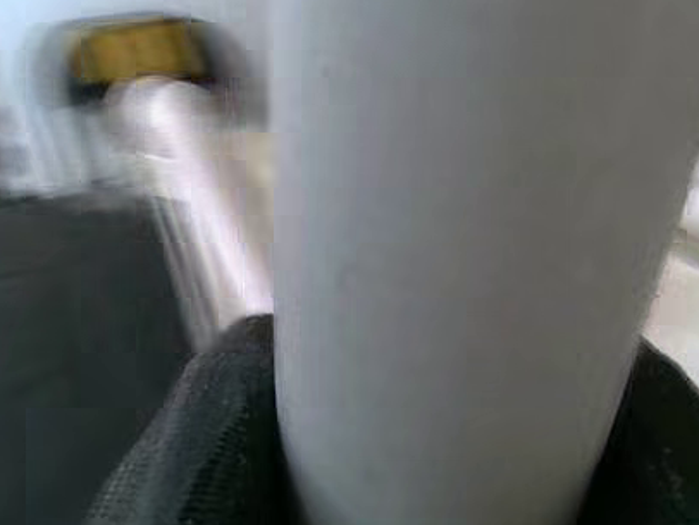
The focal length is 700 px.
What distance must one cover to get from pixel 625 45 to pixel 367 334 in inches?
1.10

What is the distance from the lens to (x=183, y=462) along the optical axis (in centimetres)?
6.1

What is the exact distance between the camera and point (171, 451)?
0.205ft

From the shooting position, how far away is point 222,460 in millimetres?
62

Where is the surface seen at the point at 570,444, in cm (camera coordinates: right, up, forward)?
(1.9, -1.6, 6.0)

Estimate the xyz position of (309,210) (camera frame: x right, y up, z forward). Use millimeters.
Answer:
(-3, 4, 55)

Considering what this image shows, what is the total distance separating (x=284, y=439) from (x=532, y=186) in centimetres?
3.3

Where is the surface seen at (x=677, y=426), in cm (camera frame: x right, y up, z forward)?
(3.0, -1.5, 6.4)

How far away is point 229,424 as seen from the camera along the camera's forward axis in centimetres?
6.5

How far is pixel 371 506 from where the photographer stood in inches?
2.40

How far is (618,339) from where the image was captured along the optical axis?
0.186ft

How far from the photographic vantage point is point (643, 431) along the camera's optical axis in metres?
0.064

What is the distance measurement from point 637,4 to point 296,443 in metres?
0.045

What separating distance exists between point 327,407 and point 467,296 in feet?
0.051

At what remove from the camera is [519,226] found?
0.166 ft

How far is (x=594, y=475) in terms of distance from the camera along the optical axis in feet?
0.223

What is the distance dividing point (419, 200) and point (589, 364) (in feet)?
0.065
